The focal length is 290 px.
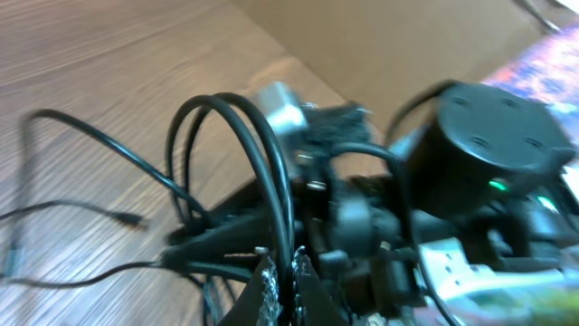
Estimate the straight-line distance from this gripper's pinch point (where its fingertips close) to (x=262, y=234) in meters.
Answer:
0.074

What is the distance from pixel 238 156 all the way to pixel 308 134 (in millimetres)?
435

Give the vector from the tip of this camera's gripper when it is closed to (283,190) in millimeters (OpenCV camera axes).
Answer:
(-1, -25, 3)

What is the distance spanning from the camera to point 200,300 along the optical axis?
1.305ft

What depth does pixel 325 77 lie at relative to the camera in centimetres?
87.2

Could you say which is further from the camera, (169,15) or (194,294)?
(169,15)

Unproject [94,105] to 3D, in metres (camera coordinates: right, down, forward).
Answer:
(-0.307, -0.091, 0.457)

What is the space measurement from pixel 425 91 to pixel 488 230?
2.227ft

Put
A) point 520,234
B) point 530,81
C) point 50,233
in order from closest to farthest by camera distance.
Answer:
point 520,234, point 50,233, point 530,81

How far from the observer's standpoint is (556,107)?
722mm

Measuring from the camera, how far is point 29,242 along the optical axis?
0.332m

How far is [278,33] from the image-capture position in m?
0.844

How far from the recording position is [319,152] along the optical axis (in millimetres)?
146

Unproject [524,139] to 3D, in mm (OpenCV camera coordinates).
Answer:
(112, -12, 139)

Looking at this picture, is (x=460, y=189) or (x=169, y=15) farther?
(x=169, y=15)

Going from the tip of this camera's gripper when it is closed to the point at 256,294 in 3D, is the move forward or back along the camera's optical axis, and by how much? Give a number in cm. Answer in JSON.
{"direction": "back", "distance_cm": 3.0}

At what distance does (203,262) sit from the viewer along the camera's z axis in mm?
187

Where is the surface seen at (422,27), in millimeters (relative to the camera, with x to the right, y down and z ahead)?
(319, -327, 704)

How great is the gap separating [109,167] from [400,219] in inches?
15.96

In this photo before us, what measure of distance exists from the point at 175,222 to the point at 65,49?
1.129 ft

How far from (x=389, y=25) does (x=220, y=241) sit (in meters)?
0.735

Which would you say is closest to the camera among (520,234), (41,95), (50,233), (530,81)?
(520,234)

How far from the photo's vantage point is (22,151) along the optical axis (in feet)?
1.225

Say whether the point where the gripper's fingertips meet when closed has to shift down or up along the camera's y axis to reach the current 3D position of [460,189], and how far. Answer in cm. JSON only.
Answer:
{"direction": "up", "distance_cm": 2.0}

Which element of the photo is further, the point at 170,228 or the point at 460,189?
the point at 170,228

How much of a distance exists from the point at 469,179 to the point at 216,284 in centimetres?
37.3

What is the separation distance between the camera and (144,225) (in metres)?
0.407
